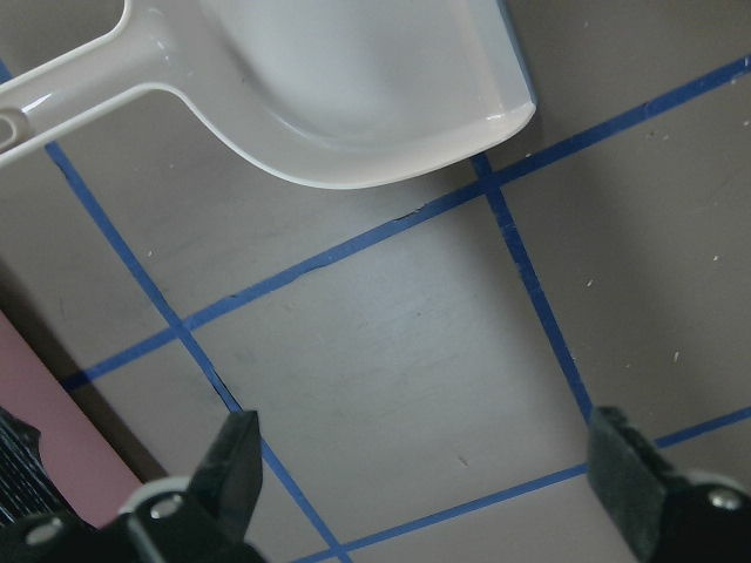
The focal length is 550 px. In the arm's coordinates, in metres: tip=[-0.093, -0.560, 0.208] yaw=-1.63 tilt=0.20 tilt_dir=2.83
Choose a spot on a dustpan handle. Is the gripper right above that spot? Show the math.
Dustpan handle: at (66, 93)
Going straight down, the gripper lands at: (425, 215)
Gap right in the image ≈ -0.170 m
Gap up in the image ≈ 0.082 m
Image right, in the arm's axes = (cos(yaw), sin(yaw)) = (cos(-1.63), sin(-1.63)) = (-0.059, -0.998)
Image up, in the arm's axes = (-sin(yaw), cos(yaw)) = (0.998, -0.059)
Move = gap right × image right + gap up × image up = -0.170 × (-0.059, -0.998) + 0.082 × (0.998, -0.059) = (0.092, 0.165) m
Target = tip + move = (-0.093, -0.560) + (0.092, 0.165) = (-0.001, -0.395) m
Distance to move = √(0.092² + 0.165²) = 0.189 m
Lined up (within 0.02 m)? 0.189 ≥ 0.02, so no
